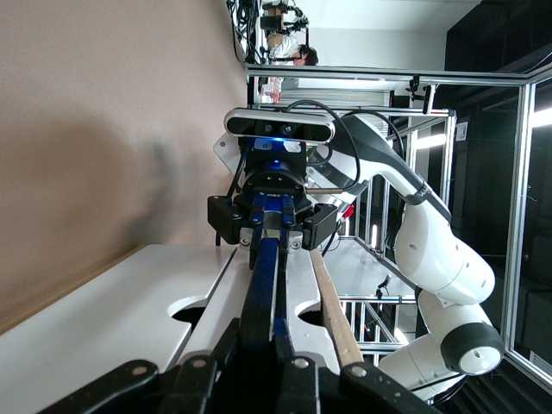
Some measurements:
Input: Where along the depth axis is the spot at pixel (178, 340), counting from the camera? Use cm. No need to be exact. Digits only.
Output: 18
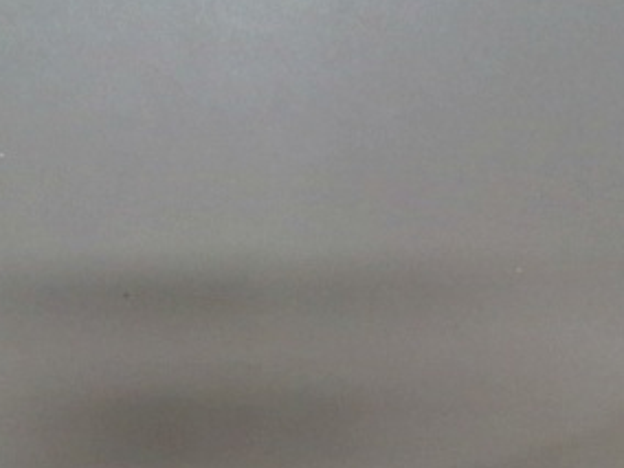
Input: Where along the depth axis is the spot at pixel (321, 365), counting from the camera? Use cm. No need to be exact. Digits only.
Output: 52
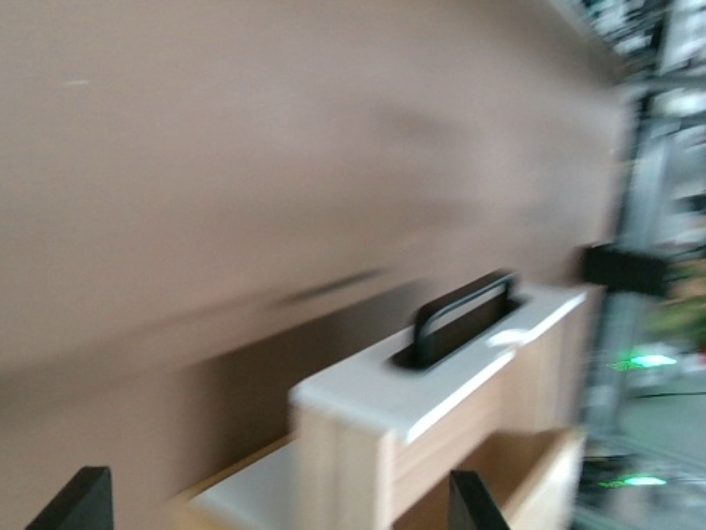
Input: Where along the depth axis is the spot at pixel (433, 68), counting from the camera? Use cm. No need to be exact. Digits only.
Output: 61
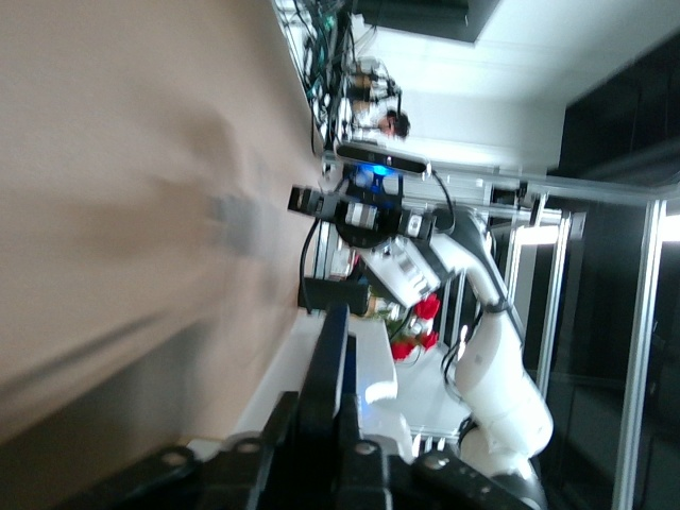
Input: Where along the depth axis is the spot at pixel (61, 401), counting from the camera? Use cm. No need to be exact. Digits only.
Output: 22
